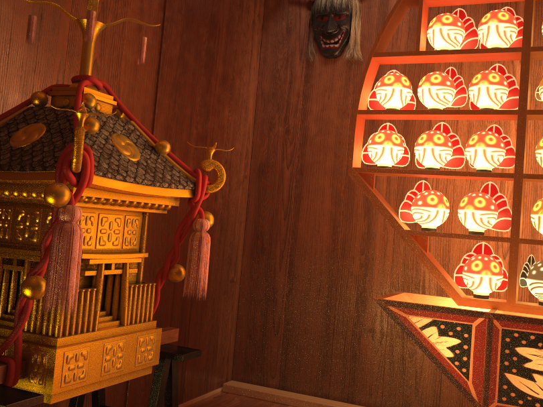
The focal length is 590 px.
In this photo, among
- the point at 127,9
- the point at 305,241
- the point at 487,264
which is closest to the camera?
the point at 487,264

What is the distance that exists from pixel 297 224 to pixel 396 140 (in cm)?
95

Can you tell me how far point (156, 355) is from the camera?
67.3 inches

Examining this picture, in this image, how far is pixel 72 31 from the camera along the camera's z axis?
2023 millimetres

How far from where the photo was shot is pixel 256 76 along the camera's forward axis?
10.3 feet

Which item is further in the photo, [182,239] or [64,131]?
[182,239]

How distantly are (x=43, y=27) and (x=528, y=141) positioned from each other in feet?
6.41

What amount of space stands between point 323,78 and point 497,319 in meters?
1.59

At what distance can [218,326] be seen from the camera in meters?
2.95

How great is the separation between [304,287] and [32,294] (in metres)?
1.78

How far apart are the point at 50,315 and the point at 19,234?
0.35m

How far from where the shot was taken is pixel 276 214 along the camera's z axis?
3052mm

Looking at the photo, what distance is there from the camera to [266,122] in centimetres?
312

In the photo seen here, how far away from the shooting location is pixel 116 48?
2207mm

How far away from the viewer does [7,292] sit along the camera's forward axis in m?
1.53

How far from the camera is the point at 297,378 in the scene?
9.64 ft

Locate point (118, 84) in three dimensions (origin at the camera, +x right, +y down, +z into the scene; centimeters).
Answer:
(-56, -44, 223)

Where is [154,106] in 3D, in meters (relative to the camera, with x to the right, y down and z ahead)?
(-0.46, -0.39, 2.42)

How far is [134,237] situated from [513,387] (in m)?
1.23

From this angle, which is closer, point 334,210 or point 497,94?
point 497,94

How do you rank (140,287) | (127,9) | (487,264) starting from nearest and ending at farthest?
(140,287), (487,264), (127,9)

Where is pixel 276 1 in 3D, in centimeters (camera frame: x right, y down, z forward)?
(3, -107, 314)
